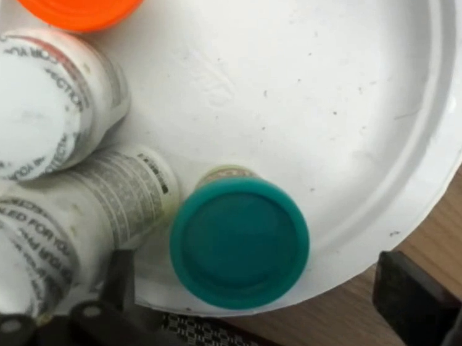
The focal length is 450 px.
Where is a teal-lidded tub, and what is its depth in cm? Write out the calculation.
Location: (240, 244)
Opposite edges: (169, 243), (309, 243)
Size in pixels = 309 - 169 = 140 px
Actual size ≈ 5.1 cm
Distance = focal length · actual size / size in pixels = 450 · 5.1 / 140 = 16.4 cm
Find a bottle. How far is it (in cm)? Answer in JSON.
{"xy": [70, 226], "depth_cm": 13.4}
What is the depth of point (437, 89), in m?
0.180
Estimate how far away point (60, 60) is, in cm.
12.2
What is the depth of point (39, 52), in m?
0.119
